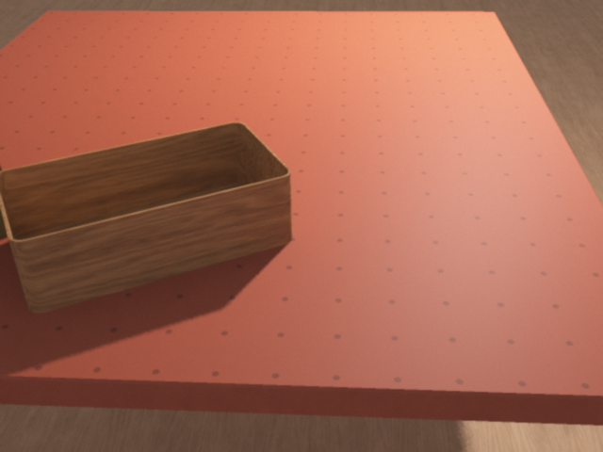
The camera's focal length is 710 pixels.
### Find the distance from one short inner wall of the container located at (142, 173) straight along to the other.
23.5 centimetres

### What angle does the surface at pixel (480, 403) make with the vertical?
0°

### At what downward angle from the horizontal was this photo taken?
33°

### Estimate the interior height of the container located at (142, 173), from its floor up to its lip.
6.9 centimetres

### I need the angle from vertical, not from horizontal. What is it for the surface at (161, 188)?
0°

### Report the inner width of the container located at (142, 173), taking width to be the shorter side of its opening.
12.3 centimetres

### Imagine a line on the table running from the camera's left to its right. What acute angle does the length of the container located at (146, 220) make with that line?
26°

